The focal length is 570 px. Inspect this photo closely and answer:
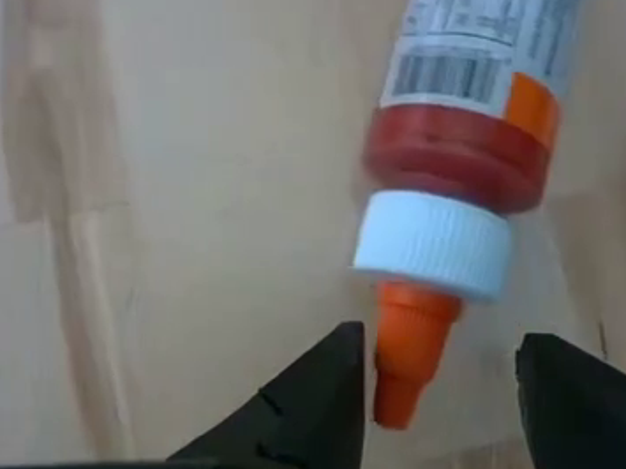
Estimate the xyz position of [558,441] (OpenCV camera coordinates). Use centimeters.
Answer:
(3.7, 3.1, 8.1)

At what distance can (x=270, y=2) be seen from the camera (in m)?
0.132

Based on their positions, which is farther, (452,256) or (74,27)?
(74,27)

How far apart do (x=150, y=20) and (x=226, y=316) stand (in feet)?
0.220

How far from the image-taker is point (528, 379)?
0.304 ft

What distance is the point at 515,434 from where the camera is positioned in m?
0.113

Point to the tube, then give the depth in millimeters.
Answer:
(471,71), 90 millimeters

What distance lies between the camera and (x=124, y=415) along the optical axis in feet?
0.388

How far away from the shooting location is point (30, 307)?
12.3 centimetres

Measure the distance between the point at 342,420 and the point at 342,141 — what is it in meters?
0.067

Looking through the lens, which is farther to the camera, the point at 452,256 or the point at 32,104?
the point at 32,104

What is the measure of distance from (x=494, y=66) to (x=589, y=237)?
51 mm

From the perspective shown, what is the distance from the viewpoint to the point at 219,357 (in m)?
0.119

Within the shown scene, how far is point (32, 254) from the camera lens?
125mm

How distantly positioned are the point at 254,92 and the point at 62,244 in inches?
1.99

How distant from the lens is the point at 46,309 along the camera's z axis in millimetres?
123

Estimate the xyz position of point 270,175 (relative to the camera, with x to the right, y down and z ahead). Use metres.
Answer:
(-0.008, -0.013, 0.125)
